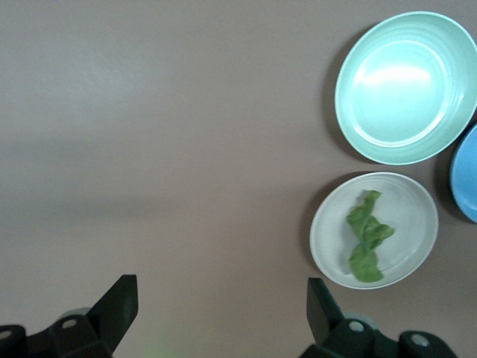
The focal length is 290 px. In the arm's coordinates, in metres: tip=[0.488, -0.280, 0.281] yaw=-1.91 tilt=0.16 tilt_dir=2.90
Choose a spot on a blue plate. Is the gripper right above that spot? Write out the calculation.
Blue plate: at (464, 163)
Spot straight below the gripper: (231, 178)
Error right in the picture ≈ 0.351 m
Error up in the picture ≈ 0.018 m
Picture right, in the arm's axes = (cos(yaw), sin(yaw)) = (cos(-1.91), sin(-1.91)) = (-0.333, -0.943)
Picture up, in the arm's axes = (-sin(yaw), cos(yaw)) = (0.943, -0.333)
Move = error right · picture right + error up · picture up = 0.351 · (-0.333, -0.943) + 0.018 · (0.943, -0.333) = (-0.100, -0.337) m
Goal = tip + move = (0.488, -0.280) + (-0.100, -0.337) = (0.388, -0.617) m
Distance to move = √((-0.100)² + (-0.337)²) = 0.352 m
Lined up (within 0.02 m)? 0.352 ≥ 0.02, so no
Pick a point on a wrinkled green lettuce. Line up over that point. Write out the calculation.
Wrinkled green lettuce: at (371, 233)
Spot straight below the gripper: (231, 178)
Error right in the picture ≈ 0.213 m
Error up in the picture ≈ -0.085 m
Picture right, in the arm's axes = (cos(yaw), sin(yaw)) = (cos(-1.91), sin(-1.91)) = (-0.333, -0.943)
Picture up, in the arm's axes = (-sin(yaw), cos(yaw)) = (0.943, -0.333)
Move = error right · picture right + error up · picture up = 0.213 · (-0.333, -0.943) + (-0.085) · (0.943, -0.333) = (-0.151, -0.173) m
Goal = tip + move = (0.488, -0.280) + (-0.151, -0.173) = (0.337, -0.453) m
Distance to move = √((-0.151)² + (-0.173)²) = 0.230 m
Lined up before moving (within 0.02 m)? 0.230 ≥ 0.02, so no
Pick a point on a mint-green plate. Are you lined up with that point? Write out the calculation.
Mint-green plate: at (406, 93)
Spot straight below the gripper: (231, 178)
Error right in the picture ≈ 0.251 m
Error up in the picture ≈ 0.119 m
Picture right, in the arm's axes = (cos(yaw), sin(yaw)) = (cos(-1.91), sin(-1.91)) = (-0.333, -0.943)
Picture up, in the arm's axes = (-sin(yaw), cos(yaw)) = (0.943, -0.333)
Move = error right · picture right + error up · picture up = 0.251 · (-0.333, -0.943) + 0.119 · (0.943, -0.333) = (0.029, -0.276) m
Goal = tip + move = (0.488, -0.280) + (0.029, -0.276) = (0.517, -0.556) m
Distance to move = √(0.029² + (-0.276)²) = 0.278 m
Lined up (within 0.02 m)? 0.278 ≥ 0.02, so no
